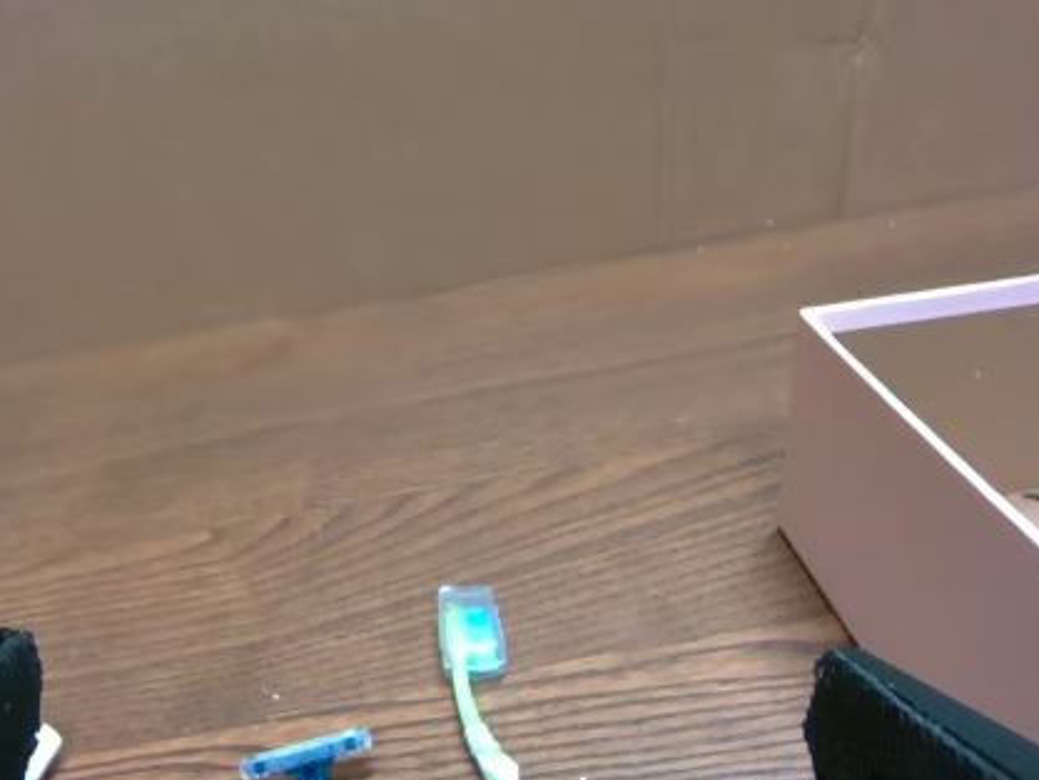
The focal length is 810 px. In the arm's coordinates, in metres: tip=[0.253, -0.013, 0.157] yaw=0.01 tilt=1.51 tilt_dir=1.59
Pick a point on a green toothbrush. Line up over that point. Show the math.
Green toothbrush: at (489, 753)
Spot straight below the gripper: below the picture
Error right in the picture ≈ 0.002 m
Error up in the picture ≈ 0.104 m
Picture right, in the arm's axes = (cos(yaw), sin(yaw)) = (cos(0.01), sin(0.01)) = (1.000, 0.010)
Picture up, in the arm's axes = (-sin(yaw), cos(yaw)) = (-0.010, 1.000)
Move = error right * picture right + error up * picture up = 0.002 * (1.000, 0.010) + 0.104 * (-0.010, 1.000) = (0.001, 0.104) m
Goal = tip + move = (0.253, -0.013) + (0.001, 0.104) = (0.254, 0.091) m
Distance to move = sqrt(0.001^2 + 0.104^2) = 0.104 m
Lined up to begin with (within 0.02 m)? 0.104 >= 0.02, so no
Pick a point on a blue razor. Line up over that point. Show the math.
Blue razor: at (305, 763)
Spot straight below the gripper: below the picture
Error right in the picture ≈ -0.057 m
Error up in the picture ≈ 0.101 m
Picture right, in the arm's axes = (cos(yaw), sin(yaw)) = (cos(0.01), sin(0.01)) = (1.000, 0.010)
Picture up, in the arm's axes = (-sin(yaw), cos(yaw)) = (-0.010, 1.000)
Move = error right * picture right + error up * picture up = -0.057 * (1.000, 0.010) + 0.101 * (-0.010, 1.000) = (-0.058, 0.100) m
Goal = tip + move = (0.253, -0.013) + (-0.058, 0.100) = (0.195, 0.087) m
Distance to move = sqrt((-0.058)^2 + 0.100^2) = 0.116 m
Lined up to begin with (within 0.02 m)? 0.116 >= 0.02, so no
